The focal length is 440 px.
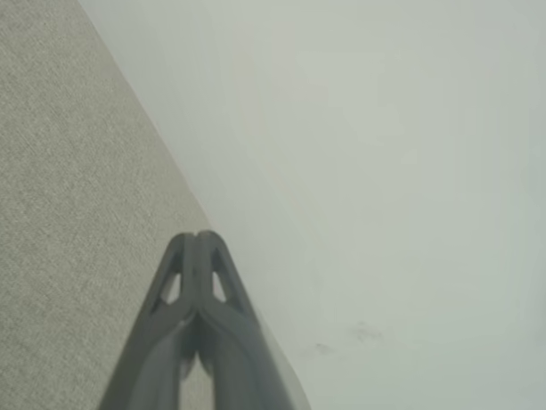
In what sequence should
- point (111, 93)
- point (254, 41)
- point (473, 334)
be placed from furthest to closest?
point (473, 334) > point (254, 41) > point (111, 93)

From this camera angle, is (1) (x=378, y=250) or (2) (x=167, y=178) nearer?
(2) (x=167, y=178)

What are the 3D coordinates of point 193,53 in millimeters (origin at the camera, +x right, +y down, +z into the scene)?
(-107, -206, 585)

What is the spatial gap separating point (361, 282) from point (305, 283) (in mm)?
104

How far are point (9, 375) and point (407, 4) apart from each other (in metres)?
0.580

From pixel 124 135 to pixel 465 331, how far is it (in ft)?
2.757

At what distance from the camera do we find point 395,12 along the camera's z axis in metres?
0.568

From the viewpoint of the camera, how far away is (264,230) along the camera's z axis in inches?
30.05

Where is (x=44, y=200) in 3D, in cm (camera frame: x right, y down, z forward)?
(-12.2, -0.3, 21.8)

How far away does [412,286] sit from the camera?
0.850 meters

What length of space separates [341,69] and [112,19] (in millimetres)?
314

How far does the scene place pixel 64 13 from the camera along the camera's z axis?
0.298 meters

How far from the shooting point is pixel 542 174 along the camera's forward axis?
0.714m

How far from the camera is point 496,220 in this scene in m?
0.764

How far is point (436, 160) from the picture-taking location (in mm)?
694

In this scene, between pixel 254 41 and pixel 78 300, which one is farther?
pixel 254 41

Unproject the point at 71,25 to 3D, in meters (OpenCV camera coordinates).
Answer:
(-0.147, -0.132, 0.302)

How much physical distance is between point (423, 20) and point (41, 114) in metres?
0.500

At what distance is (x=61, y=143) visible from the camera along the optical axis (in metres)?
0.247

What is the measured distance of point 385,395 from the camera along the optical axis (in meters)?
1.056

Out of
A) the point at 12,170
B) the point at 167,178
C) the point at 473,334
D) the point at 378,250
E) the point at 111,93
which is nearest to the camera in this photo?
the point at 12,170

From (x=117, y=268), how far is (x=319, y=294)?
63.7 cm

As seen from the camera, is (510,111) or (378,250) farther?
(378,250)
